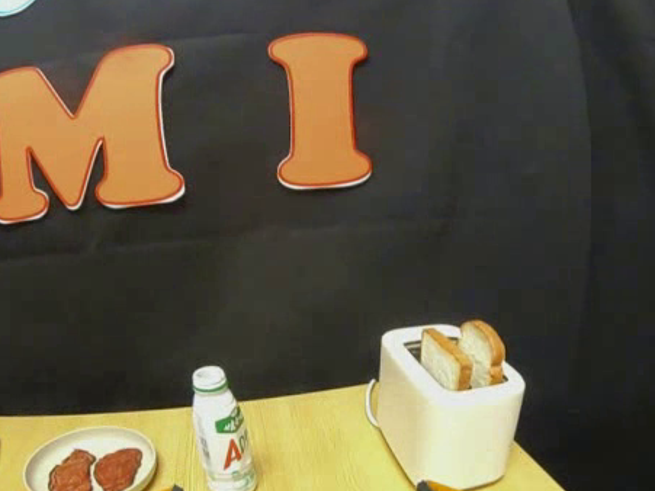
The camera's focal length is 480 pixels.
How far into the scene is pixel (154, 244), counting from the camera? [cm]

About 70.6 centimetres.

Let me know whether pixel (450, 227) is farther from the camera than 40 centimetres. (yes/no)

Yes.

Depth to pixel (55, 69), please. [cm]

About 61.1 centimetres.

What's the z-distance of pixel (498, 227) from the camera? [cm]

About 79.0 centimetres.

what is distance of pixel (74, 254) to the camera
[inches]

About 27.0 inches.

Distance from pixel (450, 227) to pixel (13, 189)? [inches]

About 29.2 inches.

